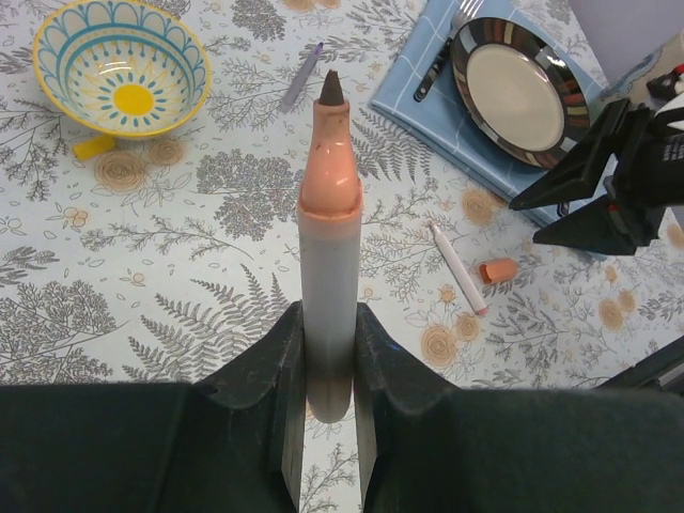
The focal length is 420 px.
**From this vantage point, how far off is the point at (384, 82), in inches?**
18.6 in

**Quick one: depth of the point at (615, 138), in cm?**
34.8 cm

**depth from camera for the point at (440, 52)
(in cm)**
51.6 cm

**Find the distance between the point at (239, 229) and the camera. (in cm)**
36.8 cm

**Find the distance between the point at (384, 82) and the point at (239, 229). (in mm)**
245 mm

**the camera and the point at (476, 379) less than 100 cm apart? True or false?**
True

